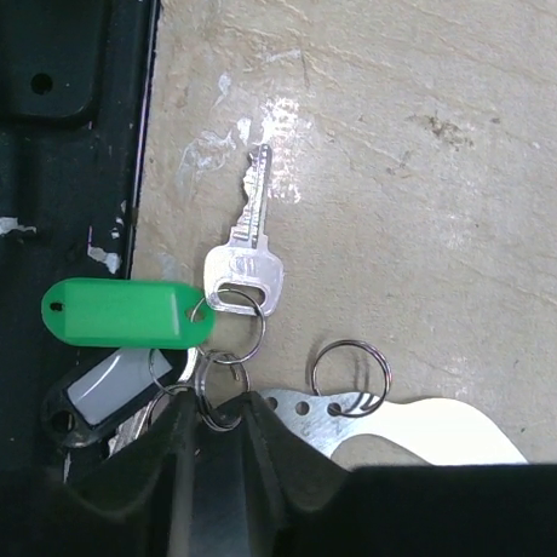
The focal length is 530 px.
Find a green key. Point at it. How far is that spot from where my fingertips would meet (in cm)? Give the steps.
Where the fingertips would meet: pixel (218, 391), depth ~ 14.8 cm
Green key: pixel (99, 311), depth ~ 14.6 cm
Forward = object depth - fingertip depth = 14.6 - 14.8 = -0.2 cm
Right of the fingertips ~ -3.3 cm
Down from the fingertips ~ -2.2 cm
Straight-line distance = sqrt(forward**2 + right**2 + down**2) = sqrt((-0.2)**2 + (-3.3)**2 + (-2.2)**2) = 4.0 cm
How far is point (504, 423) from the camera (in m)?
0.161
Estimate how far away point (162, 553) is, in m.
0.066
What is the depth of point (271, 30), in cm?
16.5
